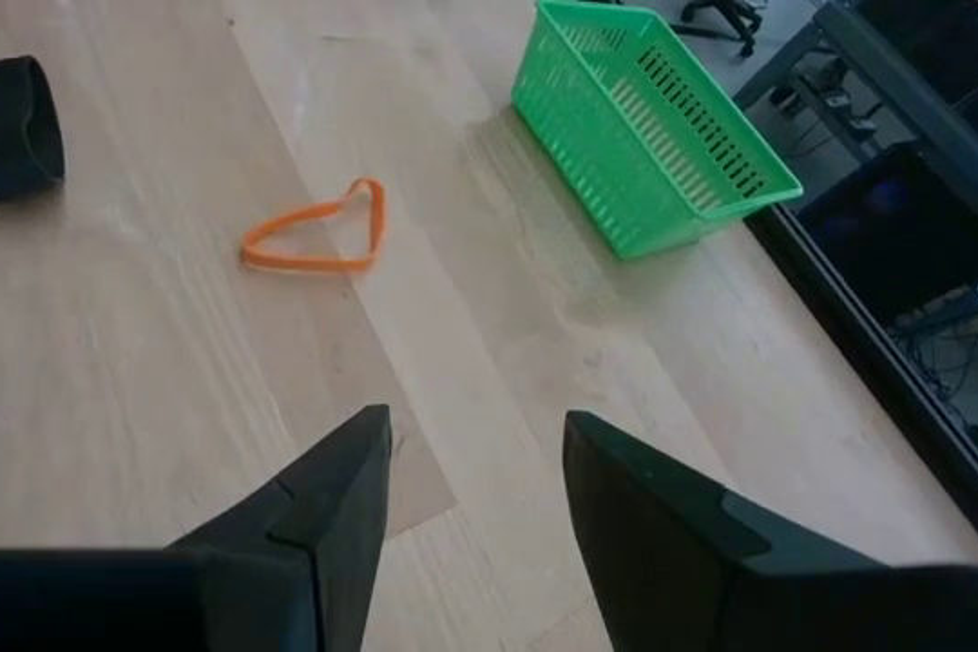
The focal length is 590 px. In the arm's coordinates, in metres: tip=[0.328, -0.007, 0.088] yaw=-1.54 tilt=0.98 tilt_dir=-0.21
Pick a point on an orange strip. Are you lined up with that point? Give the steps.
Orange strip: at (272, 261)
Where the gripper would land, going straight down: (355, 547)
Gap right in the picture ≈ -0.042 m
Gap up in the picture ≈ 0.102 m
Picture right, in the arm's axes = (cos(yaw), sin(yaw)) = (cos(-1.54), sin(-1.54)) = (0.031, -1.000)
Picture up, in the arm's axes = (-sin(yaw), cos(yaw)) = (1.000, 0.031)
Move = gap right * picture right + gap up * picture up = -0.042 * (0.031, -1.000) + 0.102 * (1.000, 0.031) = (0.101, 0.045) m
New position = tip + move = (0.328, -0.007) + (0.101, 0.045) = (0.429, 0.038) m
Distance to move = sqrt(0.101^2 + 0.045^2) = 0.111 m
Lined up (within 0.02 m)? 0.111 >= 0.02, so no
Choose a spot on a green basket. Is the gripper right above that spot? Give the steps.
Green basket: at (674, 124)
Where the gripper would land, going straight down: (355, 547)
Gap right in the picture ≈ 0.184 m
Gap up in the picture ≈ 0.268 m
Picture right, in the arm's axes = (cos(yaw), sin(yaw)) = (cos(-1.54), sin(-1.54)) = (0.031, -1.000)
Picture up, in the arm's axes = (-sin(yaw), cos(yaw)) = (1.000, 0.031)
Move = gap right * picture right + gap up * picture up = 0.184 * (0.031, -1.000) + 0.268 * (1.000, 0.031) = (0.274, -0.176) m
New position = tip + move = (0.328, -0.007) + (0.274, -0.176) = (0.602, -0.183) m
Distance to move = sqrt(0.274^2 + (-0.176)^2) = 0.326 m
Lined up (within 0.02 m)? 0.326 >= 0.02, so no
